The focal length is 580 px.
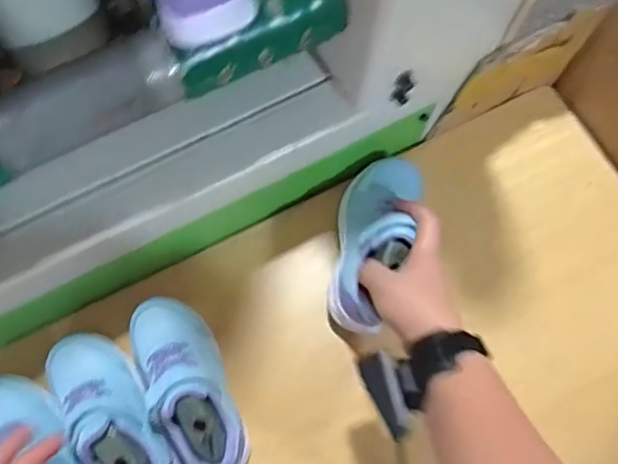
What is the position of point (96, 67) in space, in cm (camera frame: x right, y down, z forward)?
(-15.6, -12.0, 42.2)

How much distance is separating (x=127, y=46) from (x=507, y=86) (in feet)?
1.399

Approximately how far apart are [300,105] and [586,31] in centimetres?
31.7

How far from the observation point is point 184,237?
612mm

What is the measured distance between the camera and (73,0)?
49.5cm

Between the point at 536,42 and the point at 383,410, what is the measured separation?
38.4 centimetres

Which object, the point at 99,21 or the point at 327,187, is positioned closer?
the point at 99,21

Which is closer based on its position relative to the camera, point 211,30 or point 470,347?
point 211,30

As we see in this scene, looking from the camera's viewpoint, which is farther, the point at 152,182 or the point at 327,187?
the point at 327,187

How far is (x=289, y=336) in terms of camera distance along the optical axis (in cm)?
61.2

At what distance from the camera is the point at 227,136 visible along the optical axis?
0.552 m

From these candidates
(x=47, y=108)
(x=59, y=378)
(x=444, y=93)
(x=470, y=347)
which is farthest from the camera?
(x=444, y=93)

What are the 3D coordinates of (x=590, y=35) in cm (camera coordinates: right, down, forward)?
(29.4, -20.5, 64.6)

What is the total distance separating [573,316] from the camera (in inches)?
24.35

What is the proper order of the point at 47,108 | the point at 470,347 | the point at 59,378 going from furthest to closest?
the point at 59,378 > the point at 470,347 > the point at 47,108

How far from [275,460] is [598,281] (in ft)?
1.253

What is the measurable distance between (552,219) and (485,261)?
80mm

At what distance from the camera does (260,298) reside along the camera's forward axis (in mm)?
623

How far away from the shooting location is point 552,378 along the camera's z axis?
0.600 meters

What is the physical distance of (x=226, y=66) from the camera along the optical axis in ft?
1.449

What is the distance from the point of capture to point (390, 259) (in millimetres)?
541

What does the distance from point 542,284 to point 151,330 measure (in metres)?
0.408

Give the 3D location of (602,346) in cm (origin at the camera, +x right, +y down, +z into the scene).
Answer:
(29.8, 11.8, 60.9)
